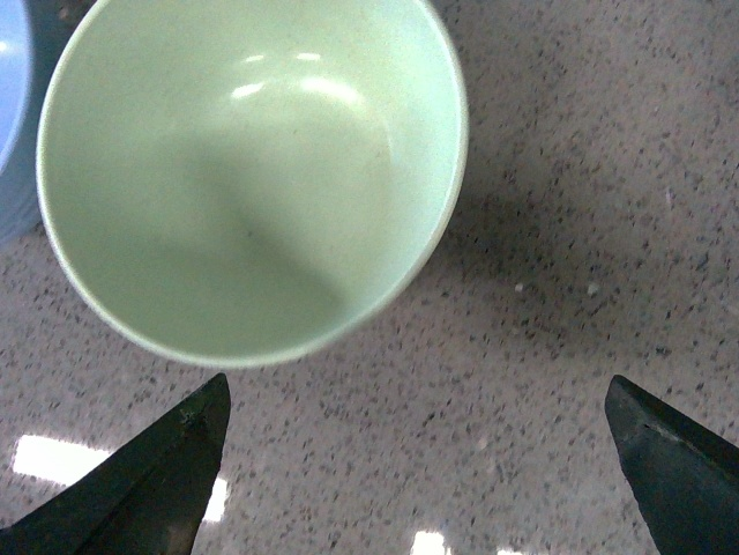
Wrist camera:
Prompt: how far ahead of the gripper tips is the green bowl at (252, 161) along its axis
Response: Still 4.6 inches.

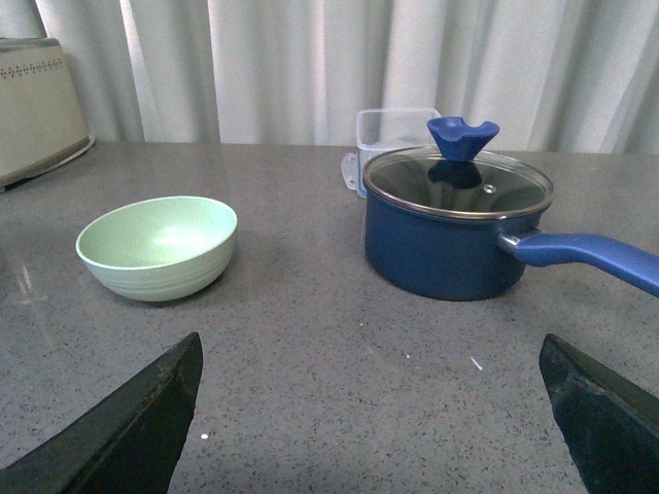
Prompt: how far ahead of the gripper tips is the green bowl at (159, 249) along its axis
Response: Still 11.4 inches.

